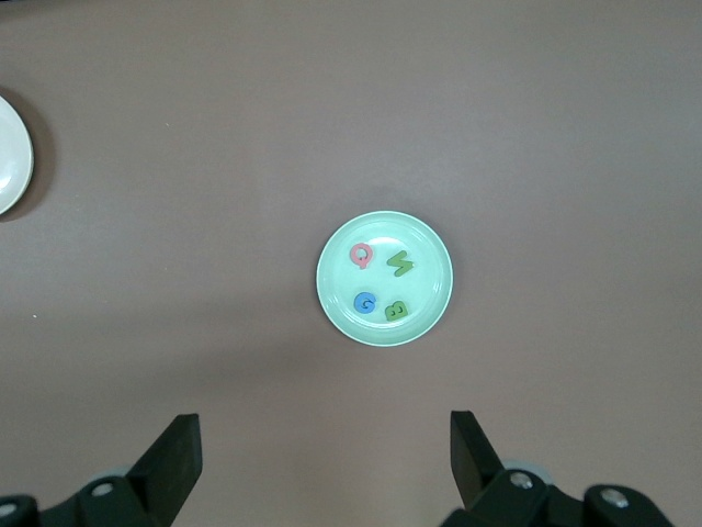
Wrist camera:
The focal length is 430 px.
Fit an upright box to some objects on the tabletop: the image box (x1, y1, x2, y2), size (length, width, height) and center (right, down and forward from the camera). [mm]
mint green plate: [317, 211, 453, 347]; [192, 191, 19]; [50, 23, 626] mm

